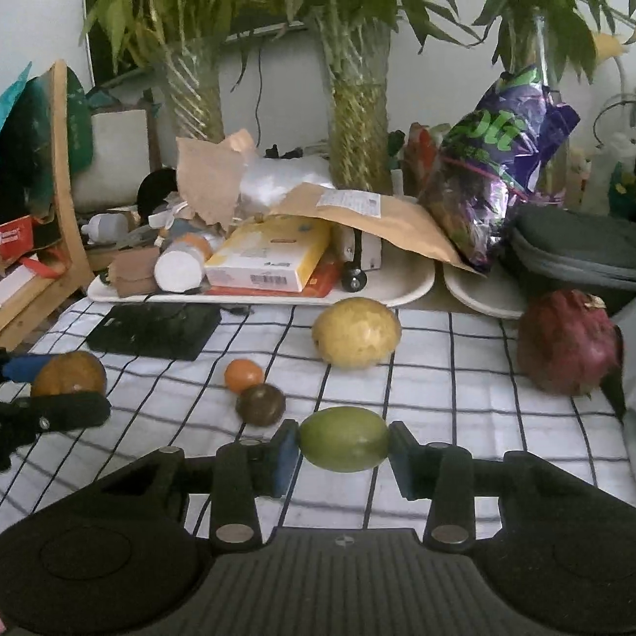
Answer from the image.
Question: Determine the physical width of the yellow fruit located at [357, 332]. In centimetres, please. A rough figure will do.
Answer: 6 centimetres

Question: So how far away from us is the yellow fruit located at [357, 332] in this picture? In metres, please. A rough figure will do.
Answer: 0.24 metres

